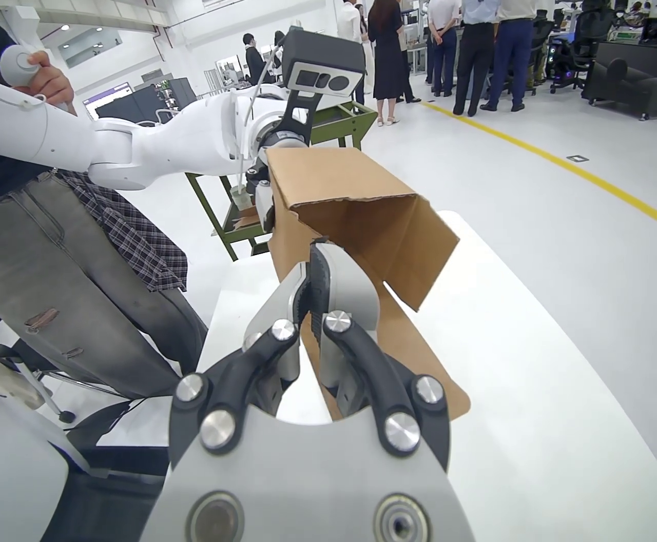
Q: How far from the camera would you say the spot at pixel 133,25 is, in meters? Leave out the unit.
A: 3.831
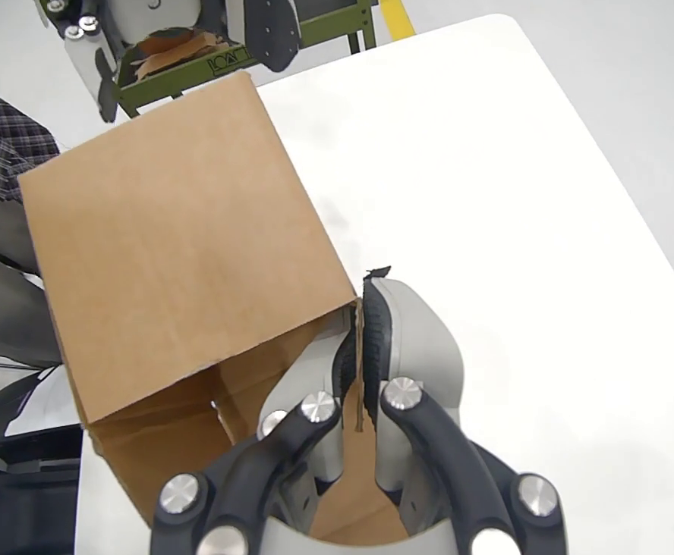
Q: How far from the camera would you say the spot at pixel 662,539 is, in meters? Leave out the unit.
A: 0.207
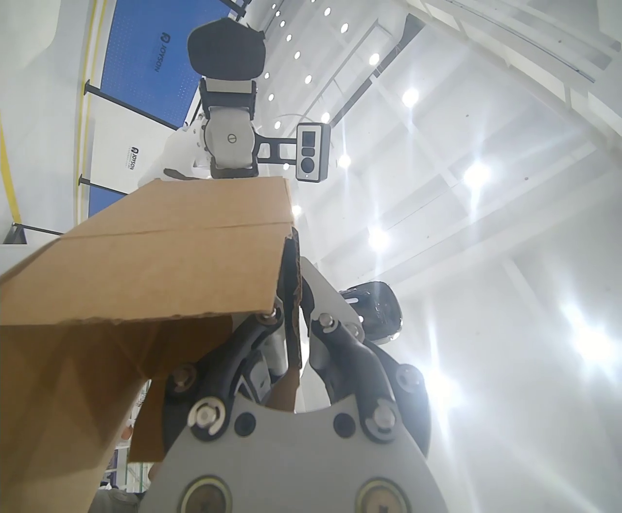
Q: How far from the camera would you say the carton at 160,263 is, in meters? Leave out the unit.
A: 0.072
